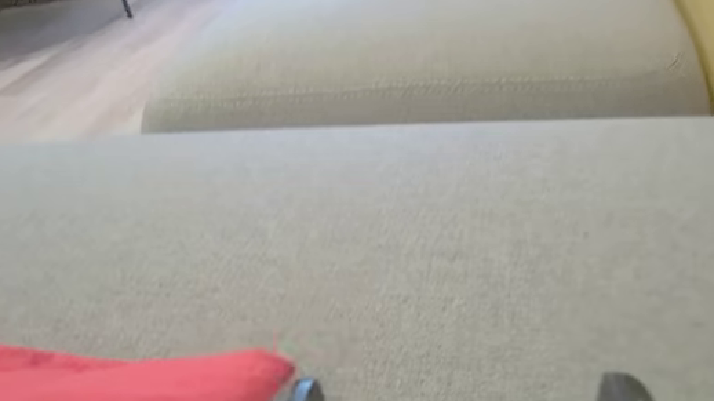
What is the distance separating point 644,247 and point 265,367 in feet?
0.57

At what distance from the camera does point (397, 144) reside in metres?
0.44

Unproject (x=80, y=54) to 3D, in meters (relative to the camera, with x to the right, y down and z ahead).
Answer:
(-0.782, -0.402, 2.188)

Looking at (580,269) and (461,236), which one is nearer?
(580,269)

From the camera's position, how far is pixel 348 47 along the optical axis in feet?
2.30

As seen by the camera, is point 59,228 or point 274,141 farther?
point 274,141

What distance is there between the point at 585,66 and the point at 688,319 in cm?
41.7

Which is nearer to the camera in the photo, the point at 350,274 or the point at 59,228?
the point at 350,274

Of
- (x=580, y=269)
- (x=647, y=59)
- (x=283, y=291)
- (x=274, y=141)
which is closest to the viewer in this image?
(x=580, y=269)

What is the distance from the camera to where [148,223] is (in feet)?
1.28

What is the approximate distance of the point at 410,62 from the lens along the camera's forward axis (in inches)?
26.21

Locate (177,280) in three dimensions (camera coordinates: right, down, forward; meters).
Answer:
(-0.084, 0.038, 0.333)

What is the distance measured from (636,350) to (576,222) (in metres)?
0.09

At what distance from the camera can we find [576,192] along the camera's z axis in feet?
1.13

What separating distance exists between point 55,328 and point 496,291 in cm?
19.9

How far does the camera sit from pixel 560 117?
0.62m

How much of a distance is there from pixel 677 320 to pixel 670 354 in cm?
2.0

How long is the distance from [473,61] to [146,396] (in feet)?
1.64

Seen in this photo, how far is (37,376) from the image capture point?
248mm

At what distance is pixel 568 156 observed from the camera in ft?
1.26

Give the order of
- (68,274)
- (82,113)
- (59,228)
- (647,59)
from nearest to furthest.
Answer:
(68,274) → (59,228) → (647,59) → (82,113)

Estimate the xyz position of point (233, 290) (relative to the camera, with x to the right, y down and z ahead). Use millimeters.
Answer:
(-56, 41, 318)

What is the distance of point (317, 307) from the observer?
0.967 ft
